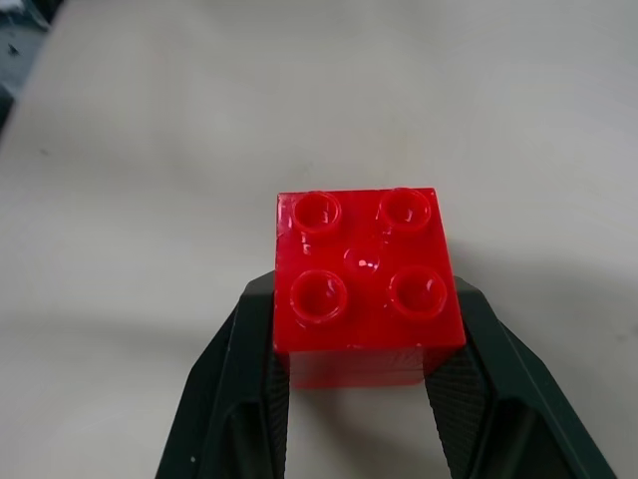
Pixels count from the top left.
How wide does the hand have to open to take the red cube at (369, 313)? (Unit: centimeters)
3.1 cm
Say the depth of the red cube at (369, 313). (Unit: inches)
2.6 in
